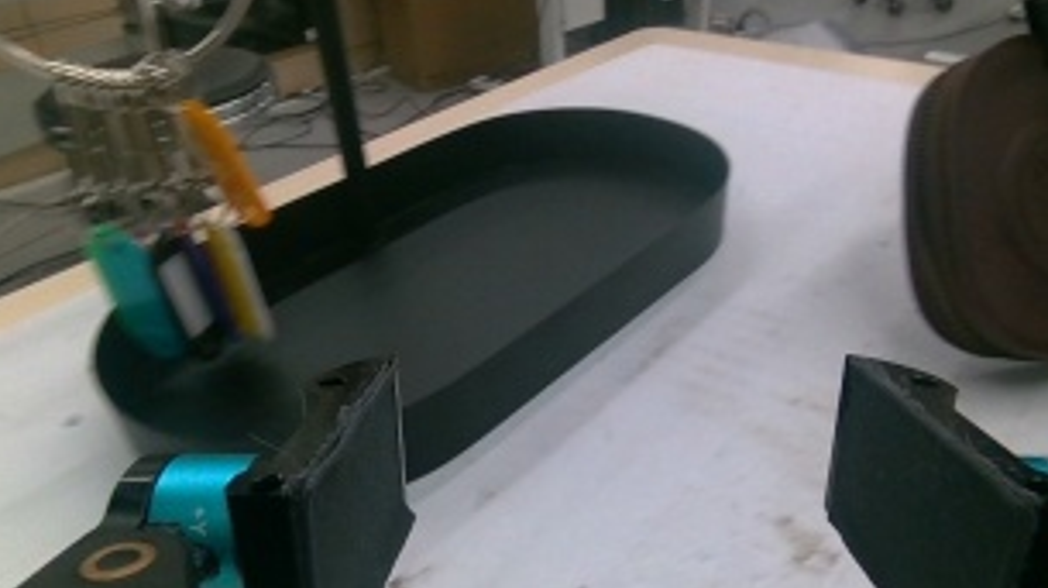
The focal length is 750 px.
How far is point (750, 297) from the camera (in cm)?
31.4
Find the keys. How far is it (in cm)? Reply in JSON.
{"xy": [176, 249], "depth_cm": 25.5}
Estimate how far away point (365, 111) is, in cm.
235.6
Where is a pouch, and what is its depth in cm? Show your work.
Location: (1039, 214)
Edges: (1035, 39), (1035, 359)
Size in the image = 359 - 39 = 320 px
True size ~ 10.5 cm
Distance from the camera = focal length * true size / size in the image = 750 * 10.5 / 320 = 24.6 cm
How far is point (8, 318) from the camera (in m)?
0.339
